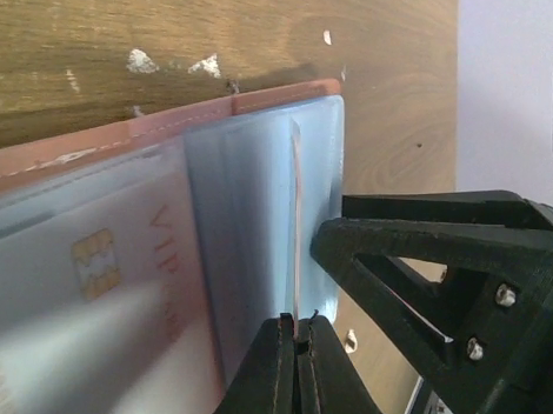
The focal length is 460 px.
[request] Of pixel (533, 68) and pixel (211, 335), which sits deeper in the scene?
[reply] pixel (533, 68)
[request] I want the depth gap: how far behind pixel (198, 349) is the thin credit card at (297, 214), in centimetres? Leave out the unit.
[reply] 2.9
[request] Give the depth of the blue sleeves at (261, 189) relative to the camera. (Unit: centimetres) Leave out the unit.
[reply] 13.0
